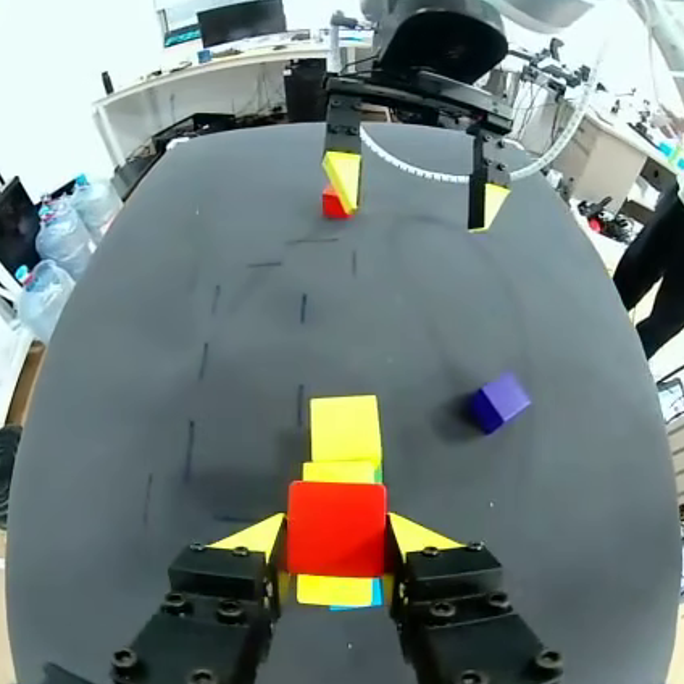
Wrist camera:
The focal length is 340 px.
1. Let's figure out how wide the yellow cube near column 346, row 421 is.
30 millimetres
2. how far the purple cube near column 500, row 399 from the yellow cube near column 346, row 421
132 millimetres
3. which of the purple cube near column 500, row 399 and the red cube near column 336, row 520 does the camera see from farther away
The purple cube
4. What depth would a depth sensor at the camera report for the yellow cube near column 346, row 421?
153 millimetres
